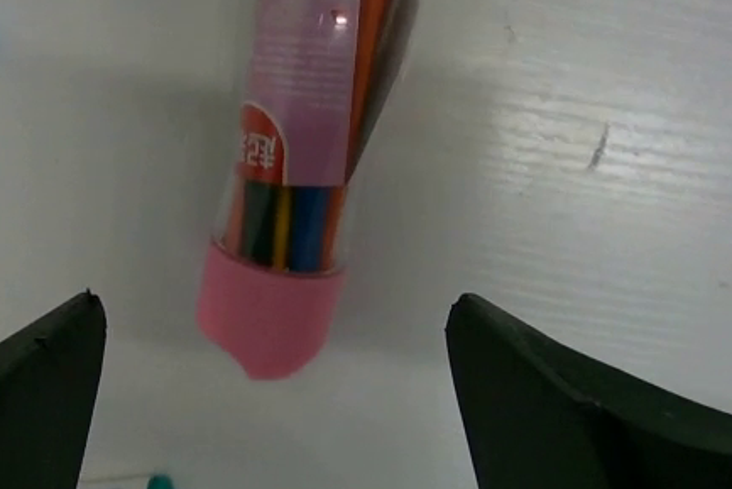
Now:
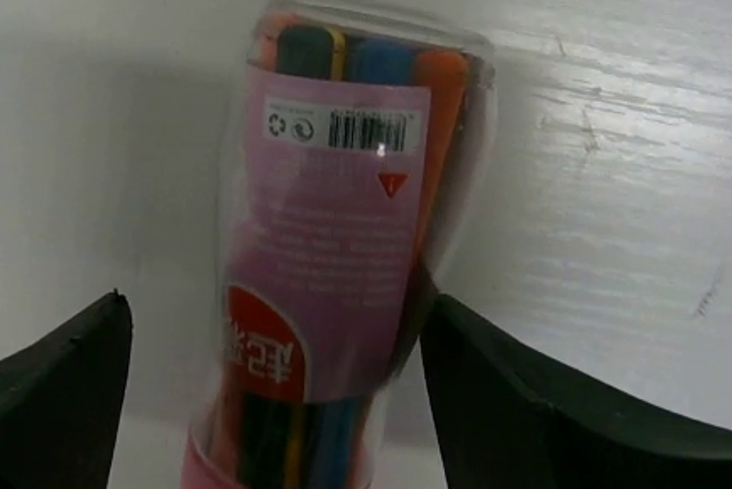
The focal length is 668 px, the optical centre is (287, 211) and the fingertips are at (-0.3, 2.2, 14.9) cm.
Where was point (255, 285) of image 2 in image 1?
[254, 98]
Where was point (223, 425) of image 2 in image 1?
[234, 214]
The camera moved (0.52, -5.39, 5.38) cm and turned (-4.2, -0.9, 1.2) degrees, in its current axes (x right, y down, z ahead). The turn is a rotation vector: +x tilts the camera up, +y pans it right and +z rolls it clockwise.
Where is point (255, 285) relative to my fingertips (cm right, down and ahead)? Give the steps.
In image 1: (254, 98)
Lens distortion: small
Corrected for the turn = (254, 98) rotated by (4.2, 0.9, -1.2) degrees = (261, 48)
Parallax in y = 48 - 285 = -237 px
Pixels from centre = 48 - 211 = -163 px
Depth = (focal length * move down - pixels from centre * move ahead) / parallax = (668 * (-5.39) - (-163) * 5.38) / (-237) = (-3600.52 - (-876.94)) / (-237) = -2723.58 / (-237) = 11.5 cm
Right of the camera = (x - centre x) * depth / focal length = (255 - 287) * 11.5 / 668 = -0.6 cm
Down from the camera = (y - centre y) * depth / focal length = (285 - 211) * 11.5 / 668 = 1.3 cm
Offset = (right, down, depth) - fingertips = (-0.6, 1.3, 11.5) - (-0.3, 2.2, 14.9) = (-0.3, -0.9, -3.4) cm
Between the fingers? no
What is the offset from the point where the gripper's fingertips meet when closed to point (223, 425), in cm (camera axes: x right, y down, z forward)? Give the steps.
In image 1: (234, 214)
Lens distortion: small
Corrected for the turn = (234, 214) rotated by (4.2, 0.9, -1.2) degrees = (244, 166)
Parallax in y = 166 - 425 = -259 px
Pixels from centre = 166 - 211 = -45 px
Depth = (focal length * move down - pixels from centre * move ahead) / parallax = (668 * (-5.39) - (-45) * 5.38) / (-259) = (-3600.52 - (-242.1)) / (-259) = -3358.42 / (-259) = 13.0 cm
Right of the camera = (x - centre x) * depth / focal length = (223 - 287) * 13.0 / 668 = -1.2 cm
Down from the camera = (y - centre y) * depth / focal length = (425 - 211) * 13.0 / 668 = 4.2 cm
Offset = (right, down, depth) - fingertips = (-1.2, 4.2, 13.0) - (-0.3, 2.2, 14.9) = (-0.9, 2.0, -1.9) cm
Between the fingers? maybe
